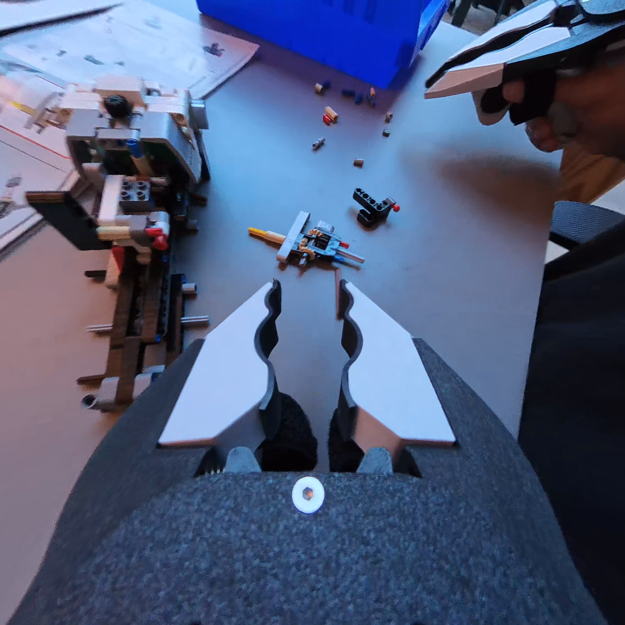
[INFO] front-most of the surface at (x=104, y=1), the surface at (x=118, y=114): the surface at (x=118, y=114)
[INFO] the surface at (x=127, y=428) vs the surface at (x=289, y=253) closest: the surface at (x=127, y=428)
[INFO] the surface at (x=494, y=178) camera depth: 27.8 centimeters
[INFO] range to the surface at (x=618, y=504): 13.0 centimeters
